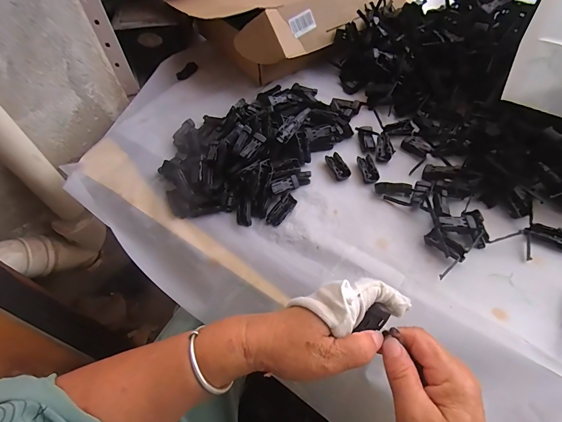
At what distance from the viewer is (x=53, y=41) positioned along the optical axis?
484mm

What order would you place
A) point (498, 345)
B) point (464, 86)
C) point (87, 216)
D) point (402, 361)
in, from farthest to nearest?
point (87, 216) > point (464, 86) > point (498, 345) > point (402, 361)

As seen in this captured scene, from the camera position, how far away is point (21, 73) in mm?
466

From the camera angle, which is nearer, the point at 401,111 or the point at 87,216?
the point at 401,111

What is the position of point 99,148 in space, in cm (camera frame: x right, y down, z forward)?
(-29.3, -10.0, 52.5)

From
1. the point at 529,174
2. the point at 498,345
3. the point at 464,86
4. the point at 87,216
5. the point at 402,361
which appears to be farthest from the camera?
the point at 87,216

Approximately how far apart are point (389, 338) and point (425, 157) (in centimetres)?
30.3

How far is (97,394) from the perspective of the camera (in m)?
0.260

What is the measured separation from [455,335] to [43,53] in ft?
2.181

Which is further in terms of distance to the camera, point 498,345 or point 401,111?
point 401,111

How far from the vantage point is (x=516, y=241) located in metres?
0.394

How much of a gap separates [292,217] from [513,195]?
287 mm

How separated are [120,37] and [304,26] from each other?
13.18 inches

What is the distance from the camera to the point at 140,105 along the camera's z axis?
581 mm

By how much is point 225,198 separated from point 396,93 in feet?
1.086

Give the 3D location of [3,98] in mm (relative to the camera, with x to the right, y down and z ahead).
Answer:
(-410, -166, 482)

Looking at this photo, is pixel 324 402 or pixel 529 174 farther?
pixel 529 174

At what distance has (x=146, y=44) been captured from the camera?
2.107 feet

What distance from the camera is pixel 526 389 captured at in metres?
0.306

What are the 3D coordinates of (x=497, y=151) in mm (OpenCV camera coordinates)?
(301, -83, 452)

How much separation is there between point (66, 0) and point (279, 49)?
31.7cm

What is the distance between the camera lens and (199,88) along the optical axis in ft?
1.996

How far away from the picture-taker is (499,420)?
0.295 meters
